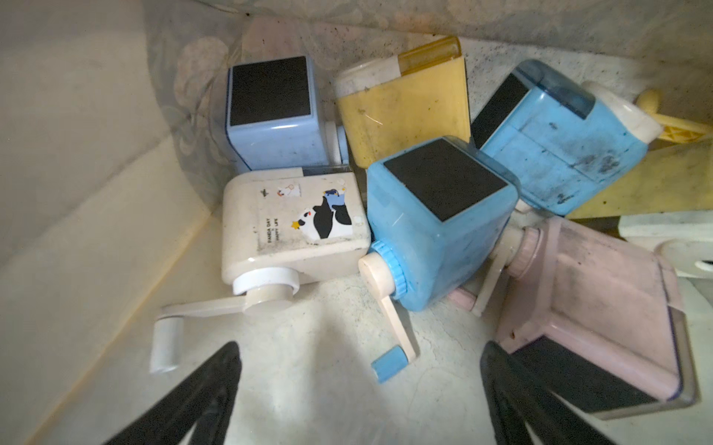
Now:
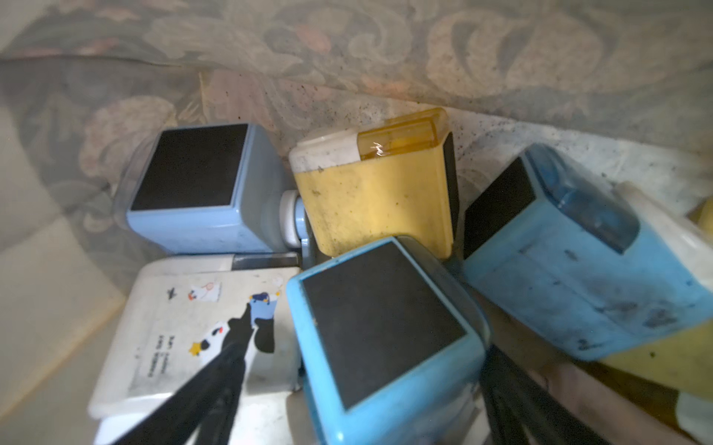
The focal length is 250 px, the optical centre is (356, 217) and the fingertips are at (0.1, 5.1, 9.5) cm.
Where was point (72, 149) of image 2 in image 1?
[171, 78]
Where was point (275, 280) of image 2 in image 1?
[338, 181]
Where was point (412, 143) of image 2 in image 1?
[441, 56]
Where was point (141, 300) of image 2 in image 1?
[241, 199]
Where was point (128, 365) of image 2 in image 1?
[250, 237]
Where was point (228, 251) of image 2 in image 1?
[295, 165]
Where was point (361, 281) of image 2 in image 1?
[428, 160]
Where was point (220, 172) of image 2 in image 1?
[294, 92]
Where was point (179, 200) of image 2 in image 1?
[267, 115]
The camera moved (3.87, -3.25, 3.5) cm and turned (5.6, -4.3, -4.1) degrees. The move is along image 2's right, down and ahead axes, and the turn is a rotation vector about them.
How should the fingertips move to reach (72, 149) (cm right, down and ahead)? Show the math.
Match in image 1: (171, 78)
Lens distortion: small
With the camera's turn undone = (171, 78) rotated by (-5.6, 4.3, 4.1) degrees = (215, 103)
Disparity in x = 215 − 72 = 143 px
Pixels from centre = 215 − 356 = -141 px
Depth = (focal length × move right − pixels from centre × move ahead) ÷ disparity = (250 × 3.87 − (-141) × 3.5) ÷ 143 = (967.5 − (-493.5)) ÷ 143 = 1461 ÷ 143 = 10.2 cm
Right of the camera ≈ -11.6 cm
Down from the camera ≈ -2.6 cm
Offset = (right, down, depth) − fingertips = (-11.6, -2.6, 10.2) − (0.1, 5.1, 9.5) = (-11.7, -7.7, 0.7) cm
Would the fingertips close on that exact spot? no
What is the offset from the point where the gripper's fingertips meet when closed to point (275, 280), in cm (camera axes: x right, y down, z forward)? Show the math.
Match in image 1: (338, 181)
Lens distortion: small
With the camera's turn undone = (338, 181) rotated by (-5.6, 4.3, 4.1) degrees = (359, 205)
Disparity in x = 359 − 275 = 84 px
Pixels from centre = 359 − 356 = 3 px
Depth = (focal length × move right − pixels from centre × move ahead) ÷ disparity = (250 × 3.87 − 3 × 3.5) ÷ 84 = (967.5 − 10.5) ÷ 84 = 957 ÷ 84 = 11.4 cm
Right of the camera ≈ -3.7 cm
Down from the camera ≈ 2.7 cm
Offset = (right, down, depth) − fingertips = (-3.7, 2.7, 11.4) − (0.1, 5.1, 9.5) = (-3.8, -2.4, 1.9) cm
Would the fingertips close on that exact spot? no
